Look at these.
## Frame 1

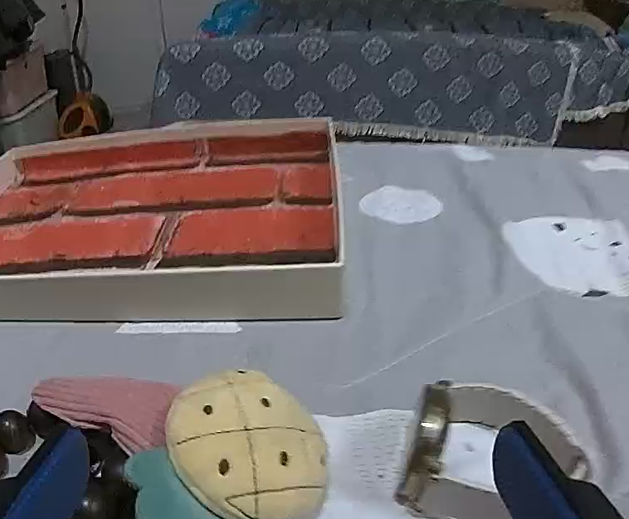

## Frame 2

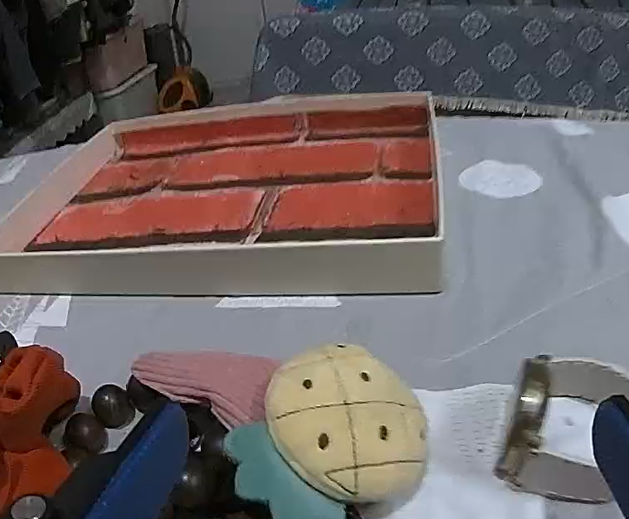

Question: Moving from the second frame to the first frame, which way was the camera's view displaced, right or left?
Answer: right

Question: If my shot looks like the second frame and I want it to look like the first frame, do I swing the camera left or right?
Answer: right

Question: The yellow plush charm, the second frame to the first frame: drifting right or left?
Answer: left

